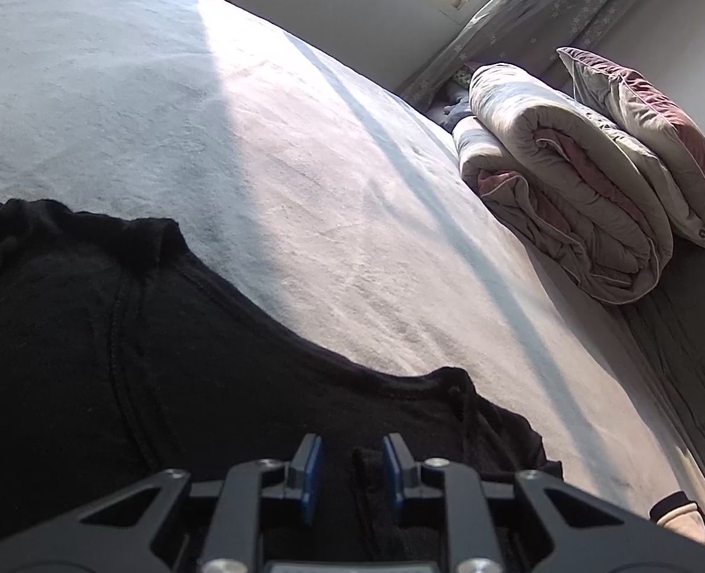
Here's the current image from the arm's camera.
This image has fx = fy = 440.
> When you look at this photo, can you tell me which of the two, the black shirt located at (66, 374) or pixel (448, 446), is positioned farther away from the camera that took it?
Pixel (448, 446).
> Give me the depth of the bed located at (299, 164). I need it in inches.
14.9 inches.
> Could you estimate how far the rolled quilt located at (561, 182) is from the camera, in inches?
29.1 inches.
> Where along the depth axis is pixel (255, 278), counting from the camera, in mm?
226 millimeters.
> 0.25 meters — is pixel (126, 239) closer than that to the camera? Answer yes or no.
Yes.
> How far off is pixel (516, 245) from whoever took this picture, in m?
0.682 meters.
